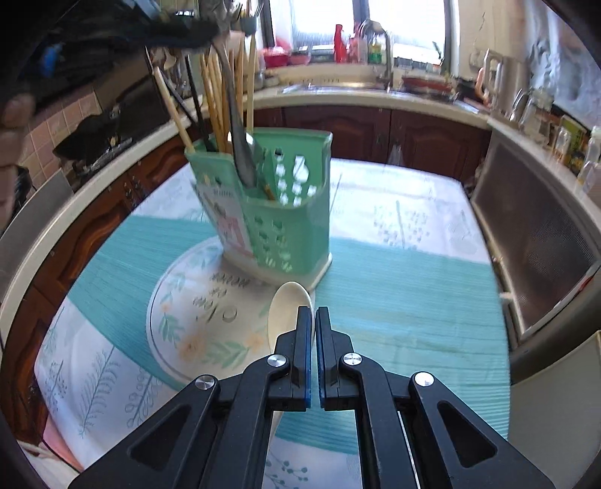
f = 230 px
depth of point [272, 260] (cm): 22
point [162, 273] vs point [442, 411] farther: point [162, 273]
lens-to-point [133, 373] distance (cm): 17
